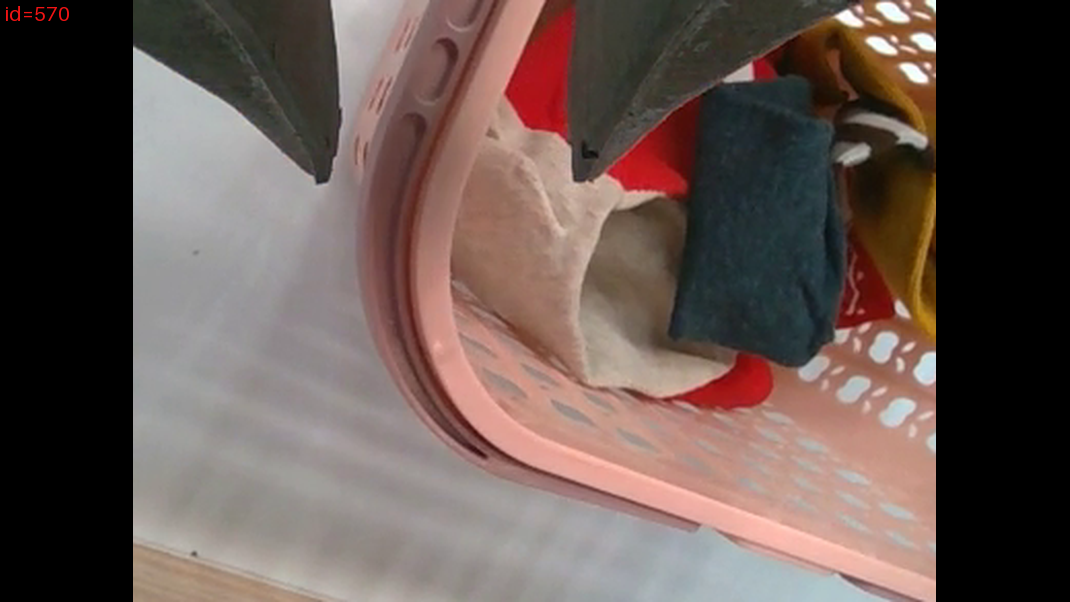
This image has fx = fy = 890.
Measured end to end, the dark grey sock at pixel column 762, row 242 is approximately 93 millimeters.
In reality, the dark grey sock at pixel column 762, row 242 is 53 millimeters wide.
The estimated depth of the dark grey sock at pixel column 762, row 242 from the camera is 277 millimeters.
